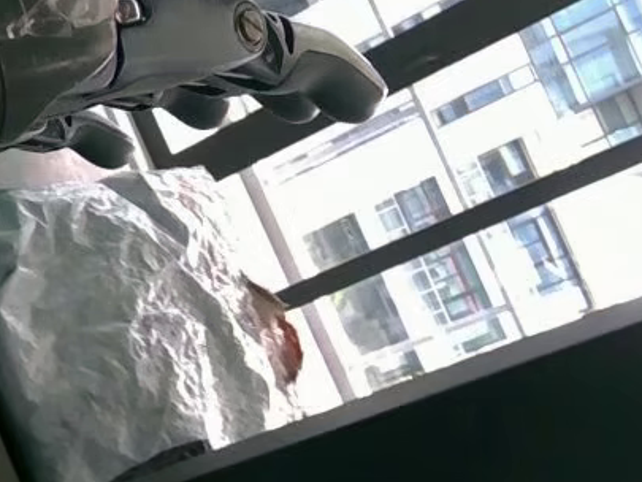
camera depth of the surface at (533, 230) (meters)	2.73
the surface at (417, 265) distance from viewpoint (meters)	2.84
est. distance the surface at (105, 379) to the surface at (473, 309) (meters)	2.53
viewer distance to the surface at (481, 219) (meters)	2.75
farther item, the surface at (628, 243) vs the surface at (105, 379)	surface at (628, 243)
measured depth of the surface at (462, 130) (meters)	2.74
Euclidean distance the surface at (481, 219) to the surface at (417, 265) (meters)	0.30
